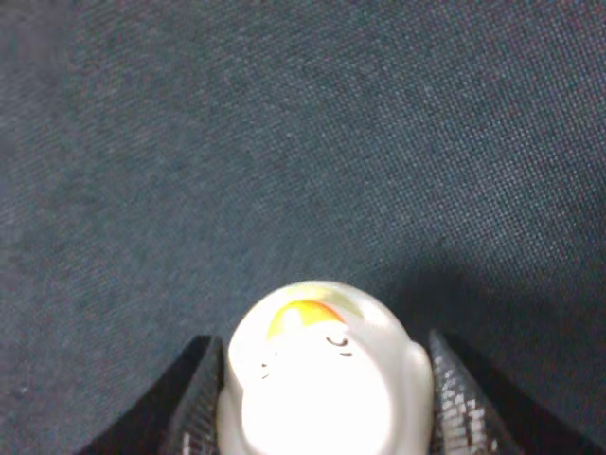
larger camera distance the spot at x=220, y=199 or the lid at x=321, y=374: the spot at x=220, y=199
farther from lens, the spot at x=230, y=82 or the spot at x=309, y=403: the spot at x=230, y=82
farther target (the spot at x=321, y=361, the spot at x=474, y=318): the spot at x=474, y=318
camera depth of the spot at x=38, y=133: 20.4 centimetres
the spot at x=579, y=171 range from camera: 21.3 centimetres
the spot at x=220, y=199 → the lid at x=321, y=374 length: 12.6 centimetres
